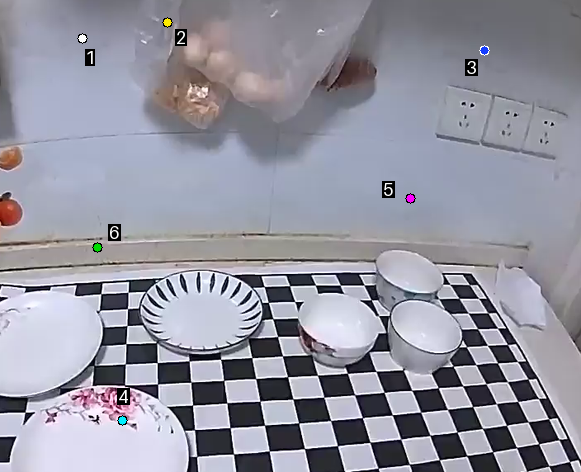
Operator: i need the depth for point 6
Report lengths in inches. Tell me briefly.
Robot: It's roughly 31.2 inches from the lens.
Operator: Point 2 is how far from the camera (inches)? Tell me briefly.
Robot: 21.0 inches or so.
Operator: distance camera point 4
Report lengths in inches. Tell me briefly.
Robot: It's roughly 21.4 inches from the lens.
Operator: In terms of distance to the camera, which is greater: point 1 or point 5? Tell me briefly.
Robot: That would be point 5.
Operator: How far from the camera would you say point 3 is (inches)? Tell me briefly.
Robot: Roughly 28.4 inches from the viewpoint.
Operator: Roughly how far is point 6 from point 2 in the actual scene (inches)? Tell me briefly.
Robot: That's roughly 16.3 inches.
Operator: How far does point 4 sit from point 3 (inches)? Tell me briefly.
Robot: 29.4 inches or so.
